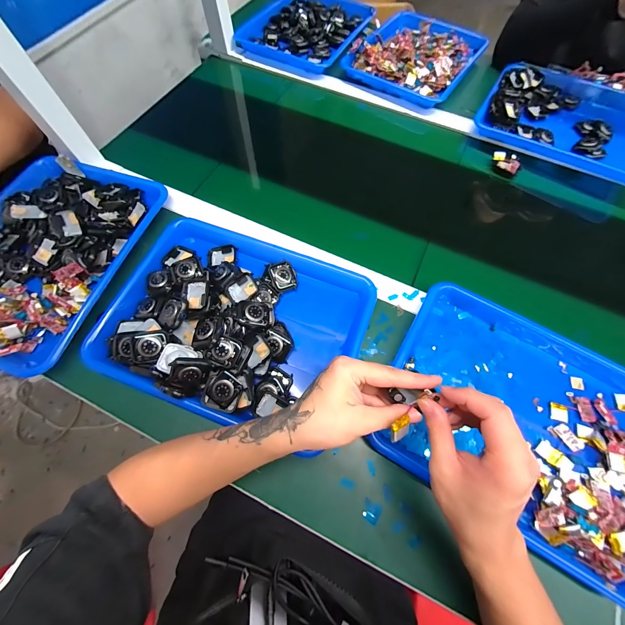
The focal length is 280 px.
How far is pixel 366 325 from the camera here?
0.376 m

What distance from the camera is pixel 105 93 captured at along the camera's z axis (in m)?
1.015

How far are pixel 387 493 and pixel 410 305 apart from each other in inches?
9.65

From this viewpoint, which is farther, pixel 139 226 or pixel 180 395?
pixel 139 226

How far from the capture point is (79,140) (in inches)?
18.07

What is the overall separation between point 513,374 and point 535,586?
22.2 cm

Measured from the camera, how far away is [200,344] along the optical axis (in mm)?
339

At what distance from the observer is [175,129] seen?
63.9 cm

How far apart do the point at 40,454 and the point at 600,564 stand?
4.642 feet

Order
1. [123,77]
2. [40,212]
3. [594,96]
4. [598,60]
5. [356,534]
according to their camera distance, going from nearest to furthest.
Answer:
[356,534], [40,212], [594,96], [598,60], [123,77]

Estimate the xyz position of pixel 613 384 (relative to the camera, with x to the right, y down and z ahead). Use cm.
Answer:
(40.3, 9.6, 37.4)

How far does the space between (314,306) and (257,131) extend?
1.262 m

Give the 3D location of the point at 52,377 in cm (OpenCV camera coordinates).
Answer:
(-33.2, 8.4, 35.8)

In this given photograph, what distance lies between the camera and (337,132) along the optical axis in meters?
0.997

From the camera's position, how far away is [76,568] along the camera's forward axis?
0.742ft

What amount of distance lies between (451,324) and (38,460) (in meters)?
1.349

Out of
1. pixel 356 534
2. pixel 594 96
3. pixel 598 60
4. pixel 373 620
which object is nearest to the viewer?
pixel 356 534

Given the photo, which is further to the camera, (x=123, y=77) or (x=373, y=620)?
(x=123, y=77)

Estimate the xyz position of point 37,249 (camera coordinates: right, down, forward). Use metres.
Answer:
(-0.395, -0.091, 0.403)

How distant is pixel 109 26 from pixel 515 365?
1.499m

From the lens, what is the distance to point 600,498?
310 mm

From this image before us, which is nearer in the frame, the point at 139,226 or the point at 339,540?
the point at 339,540

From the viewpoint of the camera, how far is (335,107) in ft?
2.192
